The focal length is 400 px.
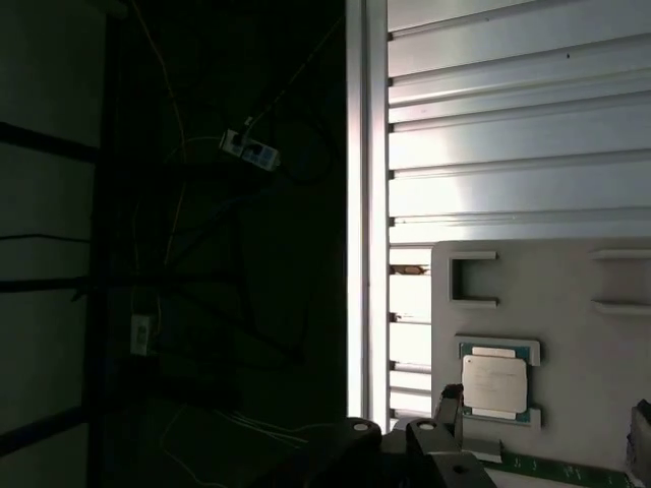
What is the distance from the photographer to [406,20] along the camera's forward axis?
0.326 m

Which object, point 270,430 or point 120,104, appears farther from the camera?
point 120,104

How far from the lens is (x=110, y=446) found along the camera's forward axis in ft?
5.300

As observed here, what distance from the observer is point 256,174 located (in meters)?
1.403

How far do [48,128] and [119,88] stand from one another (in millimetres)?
405

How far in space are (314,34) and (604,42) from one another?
121.7cm

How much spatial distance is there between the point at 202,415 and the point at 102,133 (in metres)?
1.123

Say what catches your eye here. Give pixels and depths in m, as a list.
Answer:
- cpu [495,384]: 0.285 m

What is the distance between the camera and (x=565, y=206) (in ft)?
0.923

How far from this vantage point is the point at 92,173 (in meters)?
1.517

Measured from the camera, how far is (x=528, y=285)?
284 millimetres

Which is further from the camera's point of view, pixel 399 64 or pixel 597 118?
pixel 399 64

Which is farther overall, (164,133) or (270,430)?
(164,133)

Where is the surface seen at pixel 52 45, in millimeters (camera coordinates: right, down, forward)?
(-928, -707, 1365)

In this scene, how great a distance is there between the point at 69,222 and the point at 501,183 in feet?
5.231

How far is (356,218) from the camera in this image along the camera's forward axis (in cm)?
33.0

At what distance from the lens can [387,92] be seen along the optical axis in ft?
1.079

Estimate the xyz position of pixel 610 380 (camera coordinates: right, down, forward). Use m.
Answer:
(0.189, 0.085, 0.263)
